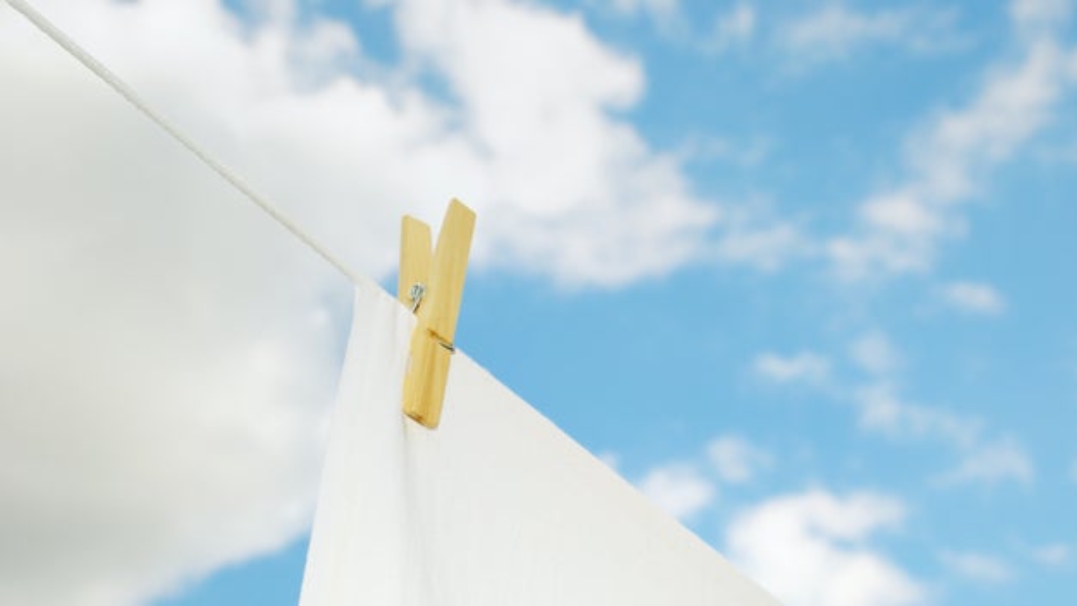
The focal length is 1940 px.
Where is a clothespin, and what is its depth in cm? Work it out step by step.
Location: (432, 305)
Edges: (422, 424), (448, 204)
Apparent size = √((448 − 422)² + (424 − 204)²) = 222 px
Real size ≈ 7.0 cm
Distance from the camera = focal length × real size ÷ apparent size = 1940 × 7.0 ÷ 222 = 61.2 cm
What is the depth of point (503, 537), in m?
0.604
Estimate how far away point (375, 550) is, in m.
0.587
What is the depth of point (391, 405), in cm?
60.7
